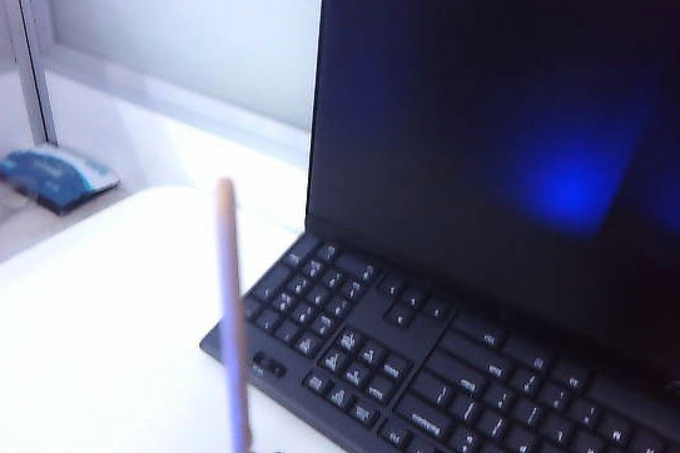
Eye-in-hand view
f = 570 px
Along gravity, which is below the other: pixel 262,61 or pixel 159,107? pixel 159,107
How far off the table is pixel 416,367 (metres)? 0.037 m
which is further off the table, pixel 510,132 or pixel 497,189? pixel 510,132
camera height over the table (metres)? 0.336 m
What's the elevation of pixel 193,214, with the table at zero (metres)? 0.000 m
